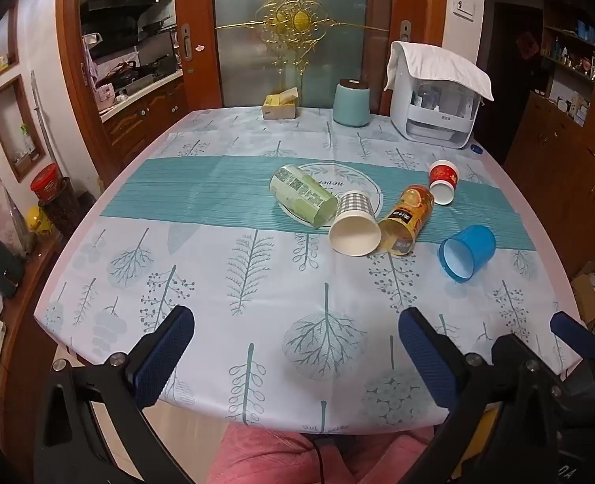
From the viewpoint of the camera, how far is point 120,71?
1.07 m

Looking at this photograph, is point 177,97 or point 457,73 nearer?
point 457,73

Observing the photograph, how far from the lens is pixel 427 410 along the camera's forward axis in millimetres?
213

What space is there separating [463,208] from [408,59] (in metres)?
0.41

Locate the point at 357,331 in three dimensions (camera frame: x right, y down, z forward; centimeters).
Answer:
(7.7, 11.5, 29.1)

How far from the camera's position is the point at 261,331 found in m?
0.29

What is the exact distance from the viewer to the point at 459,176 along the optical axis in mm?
541

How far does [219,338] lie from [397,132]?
756 millimetres

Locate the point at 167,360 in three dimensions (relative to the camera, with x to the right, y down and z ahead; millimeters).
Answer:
(-54, 51, 83)

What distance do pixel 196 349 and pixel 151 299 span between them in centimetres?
11.0

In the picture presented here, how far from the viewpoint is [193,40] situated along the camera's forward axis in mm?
615

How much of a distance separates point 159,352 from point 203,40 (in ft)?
3.27

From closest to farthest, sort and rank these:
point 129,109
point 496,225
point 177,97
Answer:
1. point 496,225
2. point 129,109
3. point 177,97

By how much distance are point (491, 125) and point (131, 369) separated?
330.1 centimetres

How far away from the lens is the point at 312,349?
27.7cm

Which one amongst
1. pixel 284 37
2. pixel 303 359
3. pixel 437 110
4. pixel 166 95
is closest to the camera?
pixel 303 359

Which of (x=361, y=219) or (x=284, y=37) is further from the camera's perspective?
(x=284, y=37)

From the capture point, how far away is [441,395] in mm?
65

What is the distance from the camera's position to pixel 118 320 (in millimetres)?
281

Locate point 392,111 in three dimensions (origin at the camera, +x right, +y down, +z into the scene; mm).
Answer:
(319, -431, 681)

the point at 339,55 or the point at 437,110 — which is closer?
the point at 437,110

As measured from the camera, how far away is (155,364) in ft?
0.24

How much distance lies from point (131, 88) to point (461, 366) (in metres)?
1.99
